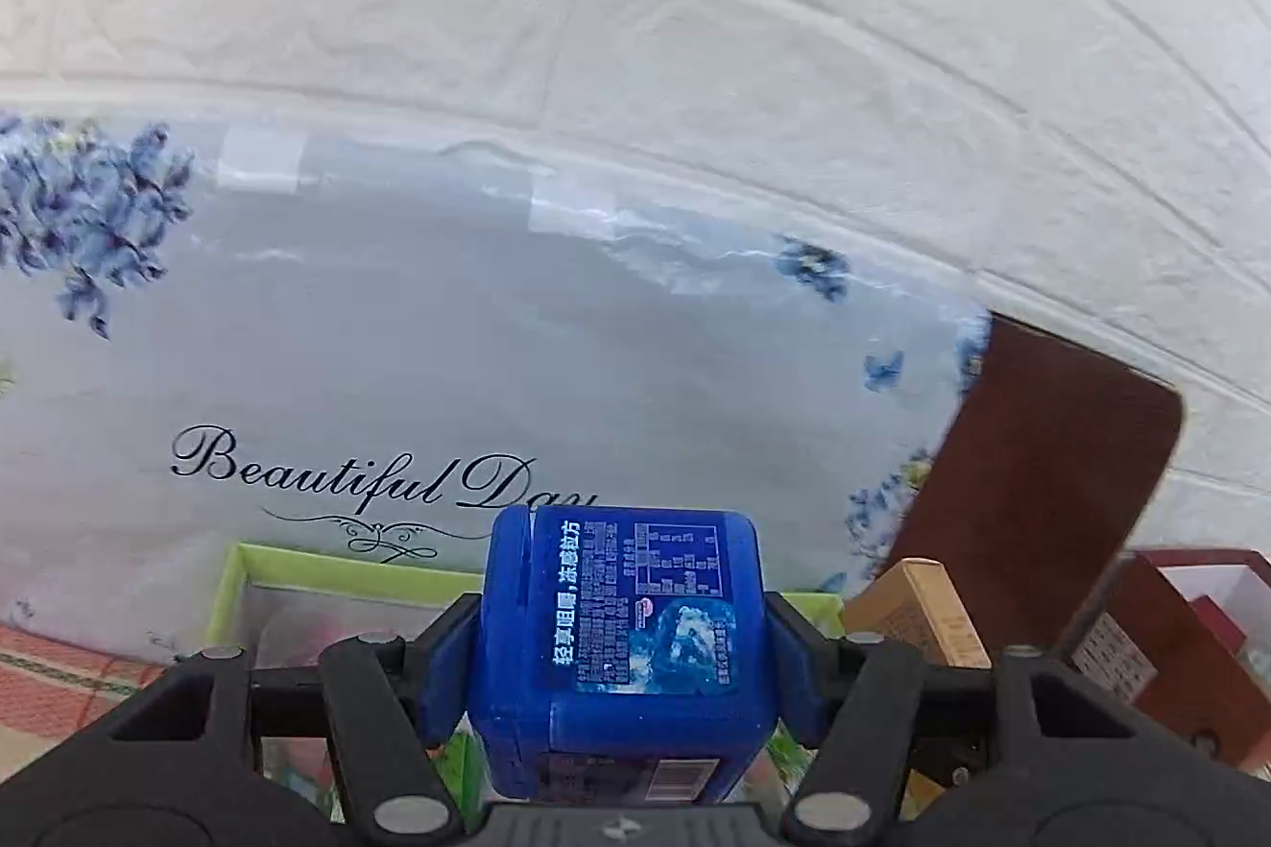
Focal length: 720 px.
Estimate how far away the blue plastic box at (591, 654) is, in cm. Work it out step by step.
Real size ≈ 5.3 cm
Edge pixels: (475, 654), (769, 654)
Size in pixels = 769 - 475 = 294 px
Depth = focal length · real size / size in pixels = 720 · 5.3 / 294 = 13.0 cm
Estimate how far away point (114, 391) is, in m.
0.224
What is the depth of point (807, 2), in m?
0.224
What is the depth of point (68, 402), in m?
0.221
